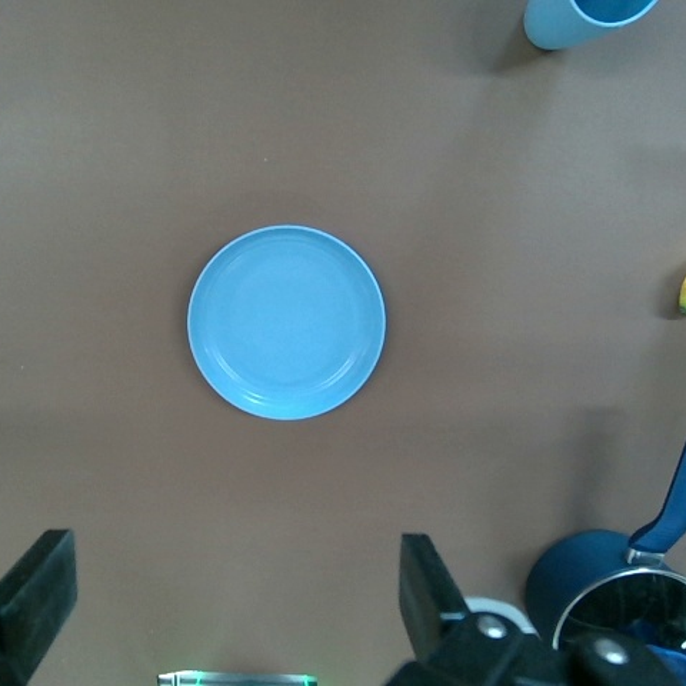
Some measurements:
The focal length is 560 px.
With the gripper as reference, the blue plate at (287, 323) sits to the right.
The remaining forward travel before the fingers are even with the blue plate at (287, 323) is 41.7 cm.
